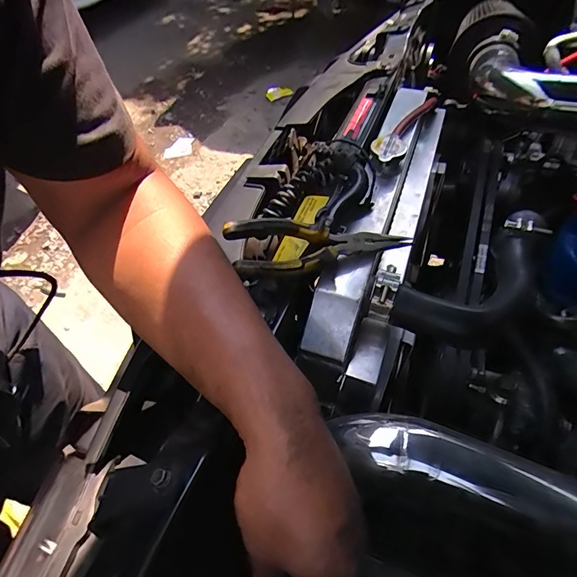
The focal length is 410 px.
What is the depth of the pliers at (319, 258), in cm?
39.5
